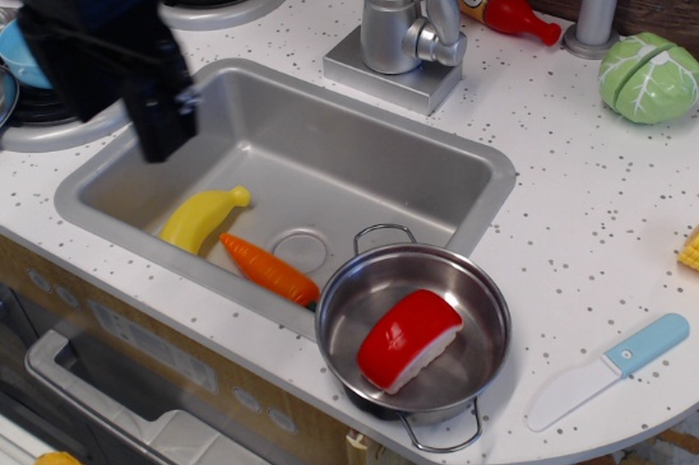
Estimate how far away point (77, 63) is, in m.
0.355
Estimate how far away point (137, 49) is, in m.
0.297
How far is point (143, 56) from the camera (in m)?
0.309
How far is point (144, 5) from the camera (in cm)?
31.4
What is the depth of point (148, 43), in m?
0.297
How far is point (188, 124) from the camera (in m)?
0.349
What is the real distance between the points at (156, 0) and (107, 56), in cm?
3.2
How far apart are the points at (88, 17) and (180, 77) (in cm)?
4.1
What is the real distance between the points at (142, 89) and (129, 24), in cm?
2.6
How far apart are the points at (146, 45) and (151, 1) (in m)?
0.029
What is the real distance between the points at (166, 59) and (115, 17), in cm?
3.1
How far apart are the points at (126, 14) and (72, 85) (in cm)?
6.9
